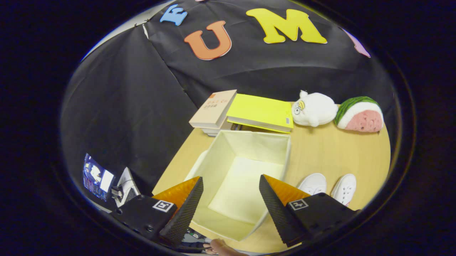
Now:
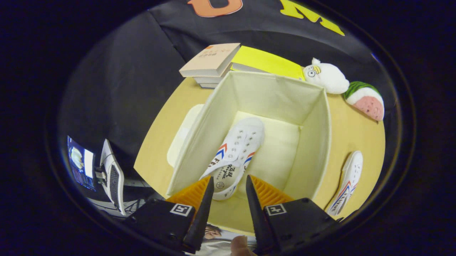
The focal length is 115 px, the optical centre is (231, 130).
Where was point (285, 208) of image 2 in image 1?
on the gripper
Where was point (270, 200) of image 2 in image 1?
on the gripper
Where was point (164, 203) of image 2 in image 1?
on the gripper
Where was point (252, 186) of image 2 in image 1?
on the gripper
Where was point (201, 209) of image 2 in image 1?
on the gripper
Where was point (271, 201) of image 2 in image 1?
on the gripper
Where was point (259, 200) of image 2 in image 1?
on the gripper
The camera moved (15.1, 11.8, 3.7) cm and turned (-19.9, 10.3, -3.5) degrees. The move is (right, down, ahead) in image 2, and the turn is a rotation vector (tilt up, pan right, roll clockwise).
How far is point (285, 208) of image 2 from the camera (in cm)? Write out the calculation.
Match in image 1: it moves with the camera, so can't triangulate
Depth by eye ≈ 5.7 cm
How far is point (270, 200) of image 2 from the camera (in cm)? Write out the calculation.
Match in image 1: it moves with the camera, so can't triangulate
Depth by eye ≈ 8.2 cm
